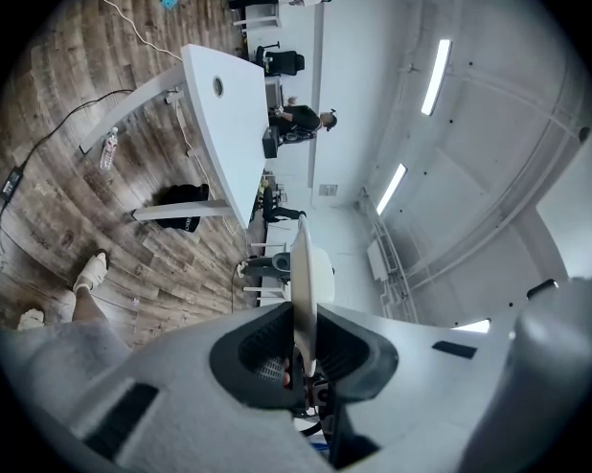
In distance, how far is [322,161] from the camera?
352.9 cm

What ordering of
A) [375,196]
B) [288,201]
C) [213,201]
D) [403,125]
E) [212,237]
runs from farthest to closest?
[288,201] → [375,196] → [403,125] → [212,237] → [213,201]

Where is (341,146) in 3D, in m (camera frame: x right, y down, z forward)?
(1.117, -2.236, 3.122)

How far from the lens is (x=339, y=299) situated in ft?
10.453

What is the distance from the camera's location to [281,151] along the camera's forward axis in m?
3.355

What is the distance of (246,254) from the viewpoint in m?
2.607

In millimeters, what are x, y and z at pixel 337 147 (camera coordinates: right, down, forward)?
(1031, -2207, 3176)

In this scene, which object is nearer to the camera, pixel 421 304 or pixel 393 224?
pixel 421 304

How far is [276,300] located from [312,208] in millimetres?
3179

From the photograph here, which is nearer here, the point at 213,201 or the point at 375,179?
the point at 213,201

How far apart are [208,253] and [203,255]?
0.092 m

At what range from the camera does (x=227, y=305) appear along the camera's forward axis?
172.9cm

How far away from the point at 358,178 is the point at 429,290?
341.3 centimetres

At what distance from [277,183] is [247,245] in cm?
237.3

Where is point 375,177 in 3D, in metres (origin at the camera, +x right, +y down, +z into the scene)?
(2.123, -1.564, 3.382)

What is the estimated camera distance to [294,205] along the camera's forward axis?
4901 millimetres

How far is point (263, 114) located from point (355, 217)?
14.695 feet

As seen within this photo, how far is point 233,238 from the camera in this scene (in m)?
2.077

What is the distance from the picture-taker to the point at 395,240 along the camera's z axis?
327.6cm

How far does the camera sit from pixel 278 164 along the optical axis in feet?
12.018

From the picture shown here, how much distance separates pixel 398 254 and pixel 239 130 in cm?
392.7

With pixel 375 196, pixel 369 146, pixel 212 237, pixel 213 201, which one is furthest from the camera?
pixel 375 196

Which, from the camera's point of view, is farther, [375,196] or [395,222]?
[375,196]
